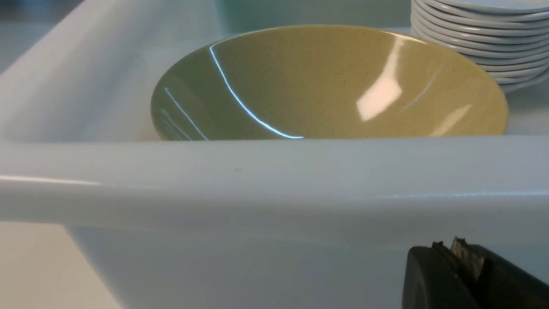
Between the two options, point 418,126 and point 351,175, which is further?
point 418,126

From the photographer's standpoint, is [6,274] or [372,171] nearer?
[372,171]

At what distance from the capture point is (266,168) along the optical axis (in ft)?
0.41

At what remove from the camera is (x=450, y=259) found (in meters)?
0.10

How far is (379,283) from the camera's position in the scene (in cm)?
17.5

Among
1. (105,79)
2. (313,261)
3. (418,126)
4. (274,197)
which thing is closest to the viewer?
(274,197)

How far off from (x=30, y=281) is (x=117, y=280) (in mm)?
120

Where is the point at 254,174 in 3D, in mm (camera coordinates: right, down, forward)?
(-6, 6, 124)

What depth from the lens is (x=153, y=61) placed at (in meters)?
0.32

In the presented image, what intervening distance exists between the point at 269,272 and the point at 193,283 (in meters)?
0.04

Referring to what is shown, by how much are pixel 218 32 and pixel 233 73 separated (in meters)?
0.26

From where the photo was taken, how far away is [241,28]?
1.947 ft

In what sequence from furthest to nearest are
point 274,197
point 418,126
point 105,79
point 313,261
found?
point 418,126 > point 105,79 > point 313,261 > point 274,197

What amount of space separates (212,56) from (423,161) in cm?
22.9

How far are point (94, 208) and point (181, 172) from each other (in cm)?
2.6

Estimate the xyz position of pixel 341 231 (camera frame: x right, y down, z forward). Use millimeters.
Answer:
(18, 21, 119)

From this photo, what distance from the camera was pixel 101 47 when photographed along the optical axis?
0.24 metres

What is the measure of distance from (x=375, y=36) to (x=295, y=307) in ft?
0.77

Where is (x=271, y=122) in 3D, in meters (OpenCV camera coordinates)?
(-0.003, -0.025, 0.343)

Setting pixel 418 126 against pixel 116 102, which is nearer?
pixel 116 102

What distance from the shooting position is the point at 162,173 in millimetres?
126

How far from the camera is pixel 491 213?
116mm

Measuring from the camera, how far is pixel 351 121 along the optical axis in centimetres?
35.0
